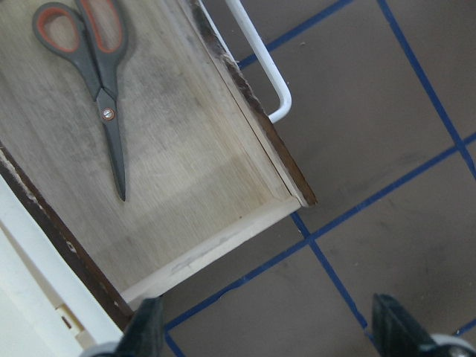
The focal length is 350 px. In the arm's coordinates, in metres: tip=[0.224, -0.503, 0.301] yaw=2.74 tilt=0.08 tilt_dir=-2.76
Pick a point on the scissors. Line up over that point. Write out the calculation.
Scissors: at (97, 59)
Going straight down, the gripper lands at: (246, 240)
Gap right in the picture ≈ -0.129 m
Gap up in the picture ≈ 0.163 m
Picture right, in the arm's axes = (cos(yaw), sin(yaw)) = (cos(2.74), sin(2.74)) = (-0.920, 0.391)
Picture up, in the arm's axes = (-sin(yaw), cos(yaw)) = (-0.391, -0.920)
Move = gap right × picture right + gap up × picture up = -0.129 × (-0.920, 0.391) + 0.163 × (-0.391, -0.920) = (0.055, -0.200) m
New position = tip + move = (0.224, -0.503) + (0.055, -0.200) = (0.279, -0.703) m
Distance to move = √(0.055² + (-0.200)²) = 0.207 m
Lined up already (within 0.02 m)? 0.207 ≥ 0.02, so no
